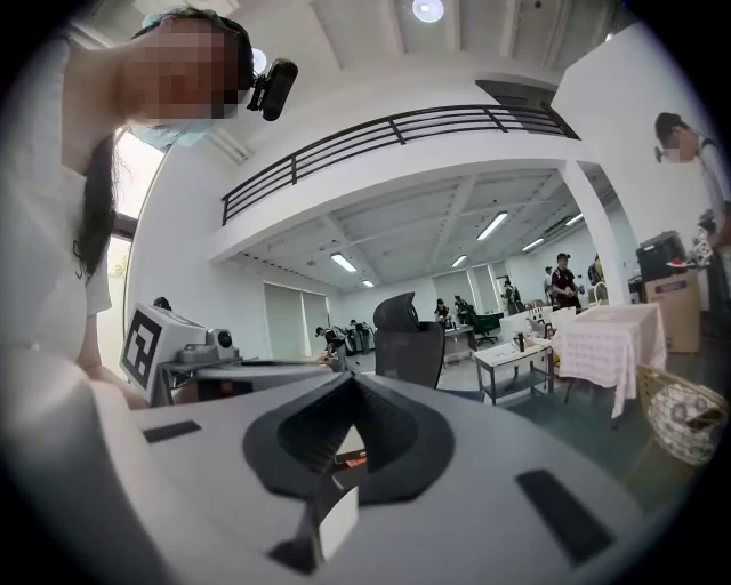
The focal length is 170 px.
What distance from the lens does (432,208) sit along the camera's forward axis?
2506 mm

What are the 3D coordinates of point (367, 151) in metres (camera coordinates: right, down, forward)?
(0.093, -1.771, 1.842)

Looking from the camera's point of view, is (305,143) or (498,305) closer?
(305,143)

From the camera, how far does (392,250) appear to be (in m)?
3.93

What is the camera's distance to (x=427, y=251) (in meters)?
3.96

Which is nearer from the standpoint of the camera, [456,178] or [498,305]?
[456,178]

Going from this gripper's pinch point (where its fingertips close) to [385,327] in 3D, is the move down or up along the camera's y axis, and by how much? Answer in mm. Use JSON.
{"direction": "down", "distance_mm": 130}

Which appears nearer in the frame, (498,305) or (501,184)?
(501,184)

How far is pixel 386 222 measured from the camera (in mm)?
2773

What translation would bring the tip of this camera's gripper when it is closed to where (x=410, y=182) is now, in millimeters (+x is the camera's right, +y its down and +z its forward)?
(529, -1170, 1462)

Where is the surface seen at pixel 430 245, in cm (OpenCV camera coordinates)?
(163.4, -106.5, 378.9)

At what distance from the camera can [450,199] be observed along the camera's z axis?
2.29 m

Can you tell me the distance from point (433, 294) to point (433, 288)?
0.14 meters

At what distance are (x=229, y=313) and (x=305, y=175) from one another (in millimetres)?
2360

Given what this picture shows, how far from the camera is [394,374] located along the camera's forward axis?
74.2 centimetres

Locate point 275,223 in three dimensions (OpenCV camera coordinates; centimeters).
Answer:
(-98.3, -78.9, 183.1)

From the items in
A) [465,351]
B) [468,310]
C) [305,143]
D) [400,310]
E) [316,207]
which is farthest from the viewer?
[468,310]

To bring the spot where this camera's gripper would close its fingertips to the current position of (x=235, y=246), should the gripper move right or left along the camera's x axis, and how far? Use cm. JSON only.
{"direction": "left", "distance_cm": 169.1}

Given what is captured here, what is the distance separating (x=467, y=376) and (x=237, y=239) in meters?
3.69

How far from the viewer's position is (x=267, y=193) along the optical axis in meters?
2.17

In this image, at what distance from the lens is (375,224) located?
9.167 ft

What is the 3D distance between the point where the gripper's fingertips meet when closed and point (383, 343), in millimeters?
822

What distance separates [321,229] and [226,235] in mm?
1426

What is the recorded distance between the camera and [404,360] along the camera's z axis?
696 mm

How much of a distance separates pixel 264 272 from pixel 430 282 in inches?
148.33

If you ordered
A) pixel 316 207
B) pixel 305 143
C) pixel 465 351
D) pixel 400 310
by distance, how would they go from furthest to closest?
pixel 465 351
pixel 305 143
pixel 316 207
pixel 400 310

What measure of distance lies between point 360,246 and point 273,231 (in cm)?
187.2
